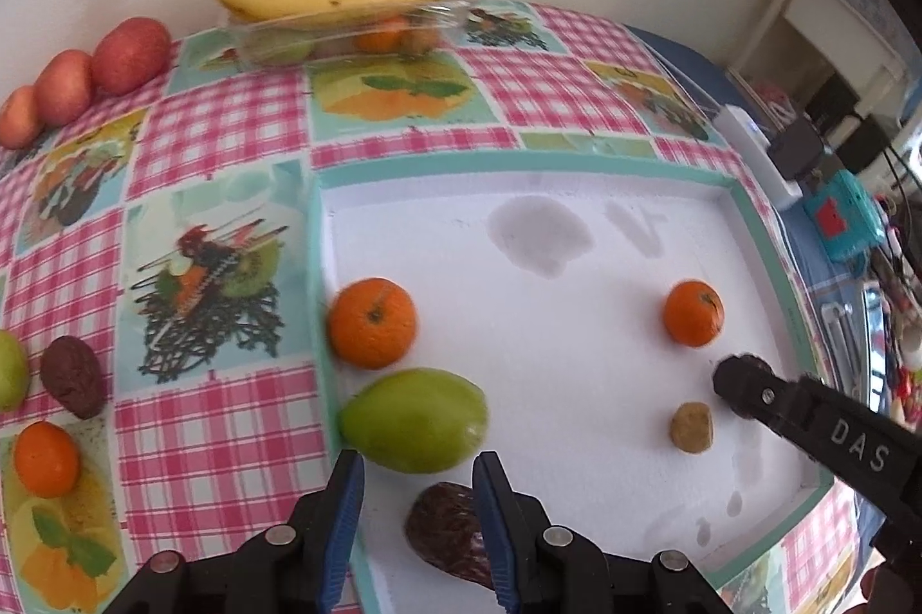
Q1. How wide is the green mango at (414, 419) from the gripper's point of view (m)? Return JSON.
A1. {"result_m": 0.04}

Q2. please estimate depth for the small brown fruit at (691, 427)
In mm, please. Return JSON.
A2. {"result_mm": 150}

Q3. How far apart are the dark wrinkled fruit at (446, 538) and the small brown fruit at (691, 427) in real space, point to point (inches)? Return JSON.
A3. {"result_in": 5}

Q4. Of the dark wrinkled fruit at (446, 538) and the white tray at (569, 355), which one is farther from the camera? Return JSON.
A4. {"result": "white tray"}

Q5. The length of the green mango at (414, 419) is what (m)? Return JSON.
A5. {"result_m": 0.05}

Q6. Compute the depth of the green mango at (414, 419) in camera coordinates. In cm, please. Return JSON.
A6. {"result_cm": 13}

